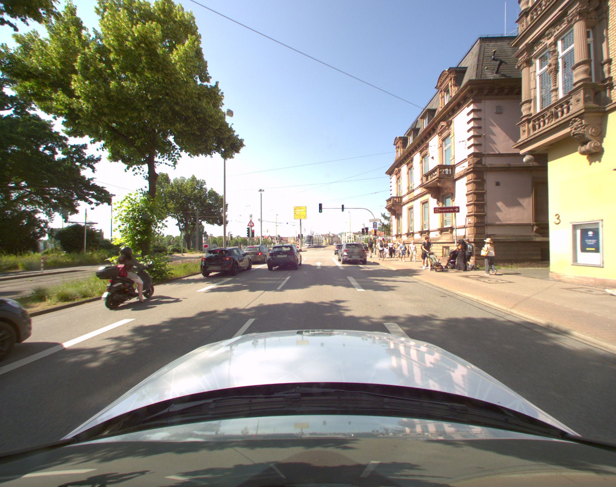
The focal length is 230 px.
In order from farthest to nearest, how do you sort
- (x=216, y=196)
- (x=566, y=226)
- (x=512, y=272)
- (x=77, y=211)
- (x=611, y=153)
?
(x=216, y=196), (x=77, y=211), (x=512, y=272), (x=566, y=226), (x=611, y=153)

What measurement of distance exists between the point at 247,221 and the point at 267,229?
1573 inches

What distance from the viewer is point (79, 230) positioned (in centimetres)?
2937

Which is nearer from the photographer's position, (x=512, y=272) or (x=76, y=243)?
(x=512, y=272)

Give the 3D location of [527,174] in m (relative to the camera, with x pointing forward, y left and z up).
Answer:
(12.99, -12.12, 3.75)

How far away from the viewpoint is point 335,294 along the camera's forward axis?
6.92 metres

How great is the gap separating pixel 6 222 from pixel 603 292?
36138 millimetres

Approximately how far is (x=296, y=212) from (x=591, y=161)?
3656 centimetres

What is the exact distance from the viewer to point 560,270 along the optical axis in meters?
8.38

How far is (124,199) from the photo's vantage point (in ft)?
32.0

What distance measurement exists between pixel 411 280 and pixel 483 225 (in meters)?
7.15

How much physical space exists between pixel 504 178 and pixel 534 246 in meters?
4.10

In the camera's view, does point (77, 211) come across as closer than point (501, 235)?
No

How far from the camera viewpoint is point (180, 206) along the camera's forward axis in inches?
1515

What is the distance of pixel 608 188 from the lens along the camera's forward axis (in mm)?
6960

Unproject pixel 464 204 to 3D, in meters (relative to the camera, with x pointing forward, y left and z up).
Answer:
(14.04, -9.25, 2.25)

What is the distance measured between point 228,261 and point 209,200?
33.4 m

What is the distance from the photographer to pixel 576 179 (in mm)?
7813

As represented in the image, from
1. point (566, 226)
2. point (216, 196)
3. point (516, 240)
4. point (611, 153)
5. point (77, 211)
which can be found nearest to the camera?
point (611, 153)

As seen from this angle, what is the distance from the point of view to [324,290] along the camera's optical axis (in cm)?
738

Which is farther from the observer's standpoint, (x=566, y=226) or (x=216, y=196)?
(x=216, y=196)

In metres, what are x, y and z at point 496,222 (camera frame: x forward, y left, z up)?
(13.04, -10.41, 1.08)

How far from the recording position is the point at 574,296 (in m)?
5.99
